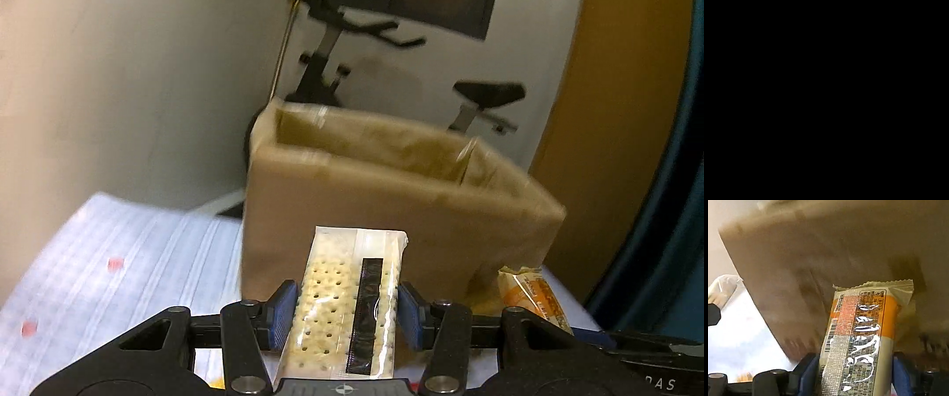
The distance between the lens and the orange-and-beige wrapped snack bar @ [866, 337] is 14.0 centimeters.
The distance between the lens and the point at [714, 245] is 116.2 centimeters.
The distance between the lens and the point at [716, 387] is 8.3 centimeters.
